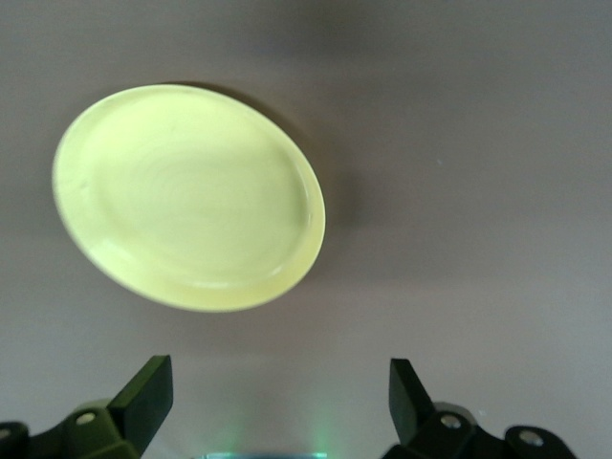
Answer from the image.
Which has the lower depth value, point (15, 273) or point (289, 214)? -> Point (289, 214)
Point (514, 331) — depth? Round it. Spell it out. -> Thirty-five centimetres
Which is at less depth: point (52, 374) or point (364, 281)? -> Point (364, 281)
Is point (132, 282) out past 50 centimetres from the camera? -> No
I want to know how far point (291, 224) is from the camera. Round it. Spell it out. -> Twenty-eight centimetres
